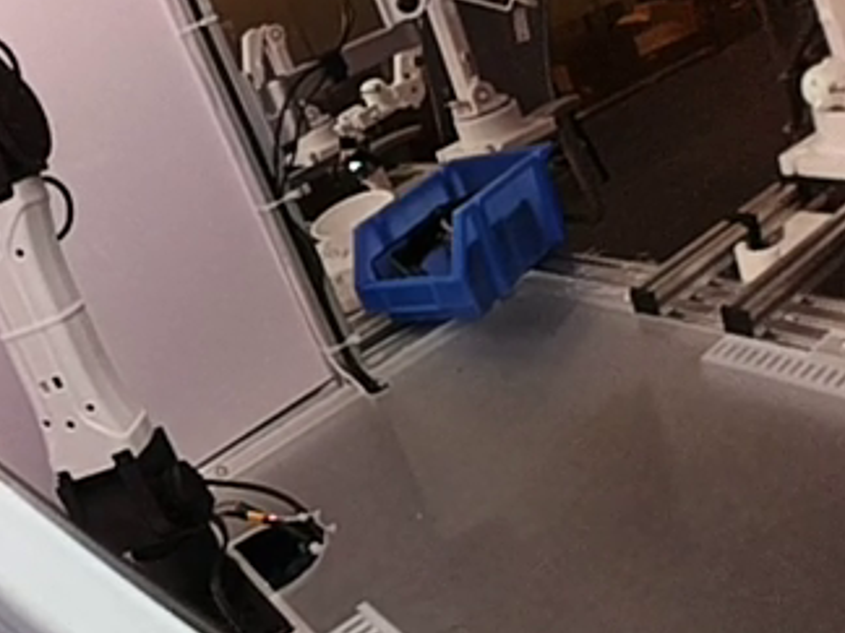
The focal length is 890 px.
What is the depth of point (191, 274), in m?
0.818
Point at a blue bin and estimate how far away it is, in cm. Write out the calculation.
Location: (449, 251)
Edges: (356, 257), (565, 223)
Apparent size = sqrt((565 - 356)^2 + (257 - 223)^2) = 212 px
True size: about 24.9 cm
Distance from the camera = focal length * true size / apparent size = 890 * 24.9 / 212 = 104.5 cm
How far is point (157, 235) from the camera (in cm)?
79.5
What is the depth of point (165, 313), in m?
0.814
